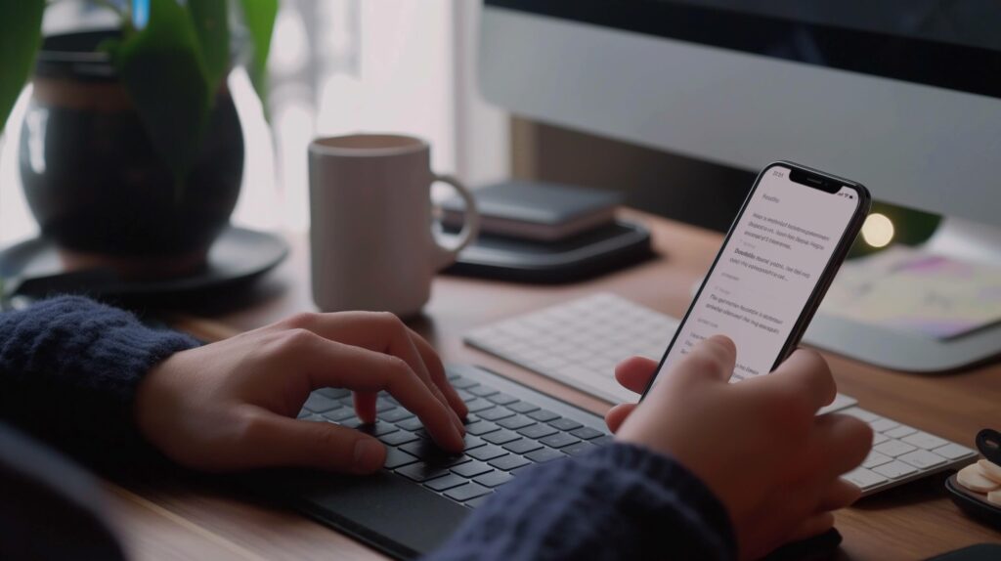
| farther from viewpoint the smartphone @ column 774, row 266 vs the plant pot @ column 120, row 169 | plant pot |
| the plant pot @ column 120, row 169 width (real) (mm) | 145 |
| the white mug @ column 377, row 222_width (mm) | 94 |
